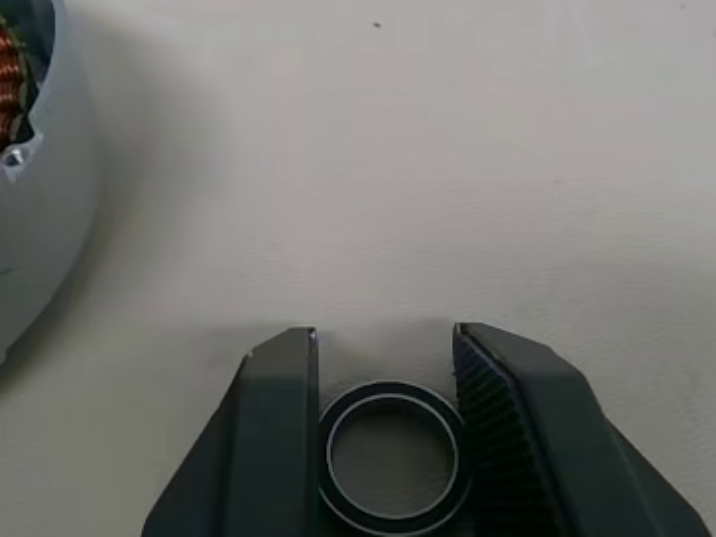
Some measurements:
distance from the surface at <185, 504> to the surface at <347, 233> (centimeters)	5.9
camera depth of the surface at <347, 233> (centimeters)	11.7
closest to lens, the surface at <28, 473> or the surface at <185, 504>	surface at <185, 504>
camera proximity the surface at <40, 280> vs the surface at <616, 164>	surface at <40, 280>
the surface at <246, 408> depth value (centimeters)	7.2
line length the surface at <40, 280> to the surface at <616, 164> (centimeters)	8.9
